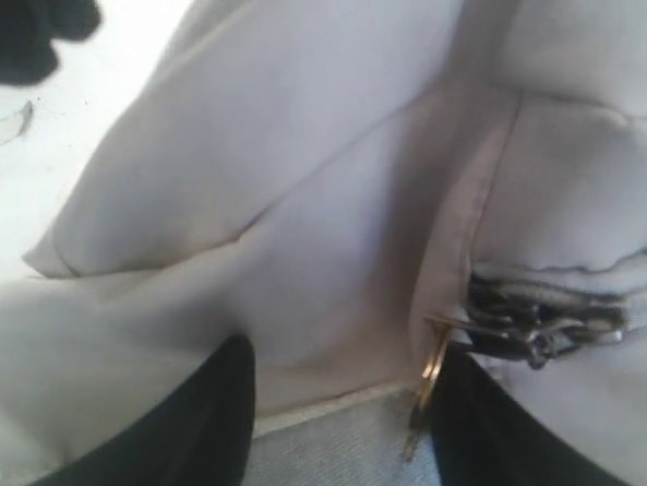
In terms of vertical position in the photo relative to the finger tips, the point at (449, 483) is further down.
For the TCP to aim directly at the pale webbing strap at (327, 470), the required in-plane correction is 0.4 cm to the left and 1.0 cm down.
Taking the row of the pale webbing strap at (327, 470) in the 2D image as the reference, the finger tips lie above it.
